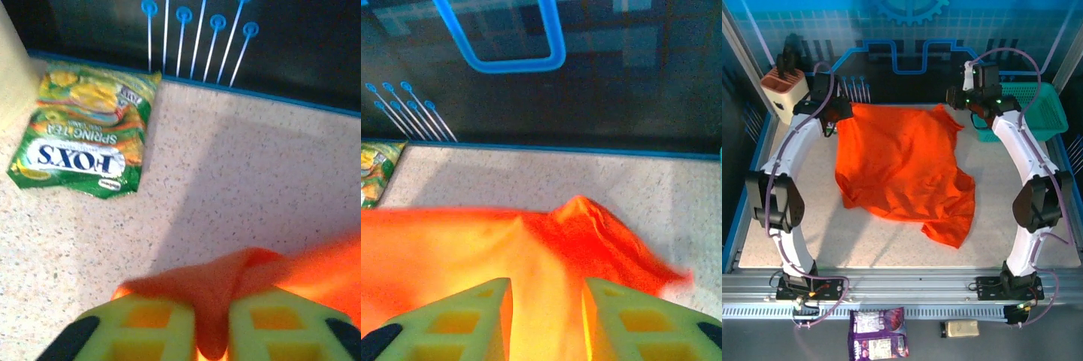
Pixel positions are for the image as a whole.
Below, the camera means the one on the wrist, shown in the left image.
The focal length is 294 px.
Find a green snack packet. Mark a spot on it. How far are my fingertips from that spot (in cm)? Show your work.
Where the fingertips would meet: at (211, 287), depth: about 9.3 cm
Green snack packet: at (80, 143), depth: about 30.7 cm
Forward = object depth - fingertip depth = 30.7 - 9.3 = 21.4 cm
Right of the fingertips: about -13.5 cm
Down from the fingertips: about -7.3 cm
Distance = sqrt(forward^2 + right^2 + down^2) = sqrt(21.4^2 + (-13.5)^2 + (-7.3)^2) = 26.3 cm
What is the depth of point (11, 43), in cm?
26.7
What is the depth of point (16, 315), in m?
0.268
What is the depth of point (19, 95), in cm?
30.7
